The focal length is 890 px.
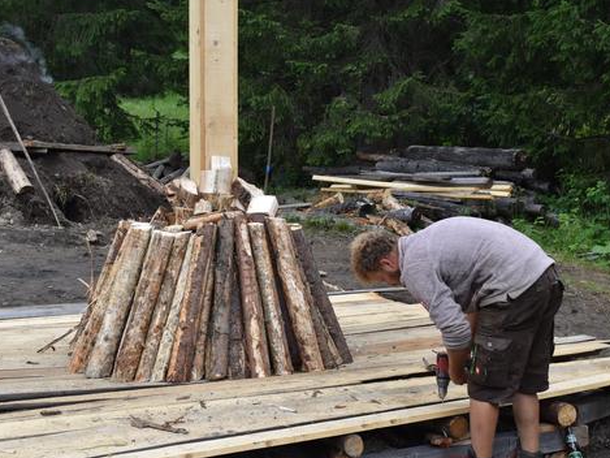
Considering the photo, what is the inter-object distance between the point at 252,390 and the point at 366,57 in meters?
12.2

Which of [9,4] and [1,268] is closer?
[1,268]

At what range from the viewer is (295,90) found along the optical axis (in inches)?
664

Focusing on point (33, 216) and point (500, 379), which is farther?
point (33, 216)

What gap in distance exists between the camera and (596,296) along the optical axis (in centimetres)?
864

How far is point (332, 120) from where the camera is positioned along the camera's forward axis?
15753 millimetres

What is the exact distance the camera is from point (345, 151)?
51.4ft

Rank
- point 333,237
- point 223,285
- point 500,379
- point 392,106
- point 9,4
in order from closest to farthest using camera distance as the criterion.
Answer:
point 500,379, point 223,285, point 333,237, point 392,106, point 9,4

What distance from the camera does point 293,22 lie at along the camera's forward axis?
16779 mm

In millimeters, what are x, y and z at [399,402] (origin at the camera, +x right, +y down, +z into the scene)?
(462, 846, 4297)

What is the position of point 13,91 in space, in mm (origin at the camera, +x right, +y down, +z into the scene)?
(-4630, -2182, 14365)

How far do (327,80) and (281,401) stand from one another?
1258cm

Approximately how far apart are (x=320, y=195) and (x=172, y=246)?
32.8ft

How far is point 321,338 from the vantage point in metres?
4.98

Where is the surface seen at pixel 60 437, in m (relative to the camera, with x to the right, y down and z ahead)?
(-1.00, 0.86, 3.68)

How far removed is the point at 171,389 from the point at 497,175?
10.9m

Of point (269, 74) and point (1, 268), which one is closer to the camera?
point (1, 268)

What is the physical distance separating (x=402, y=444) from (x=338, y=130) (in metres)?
11.4

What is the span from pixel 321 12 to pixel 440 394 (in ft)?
44.5

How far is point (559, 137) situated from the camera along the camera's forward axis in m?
13.7

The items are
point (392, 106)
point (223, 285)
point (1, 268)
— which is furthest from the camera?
point (392, 106)

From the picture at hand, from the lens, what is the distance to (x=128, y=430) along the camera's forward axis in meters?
3.78

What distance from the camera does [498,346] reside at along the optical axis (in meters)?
4.04
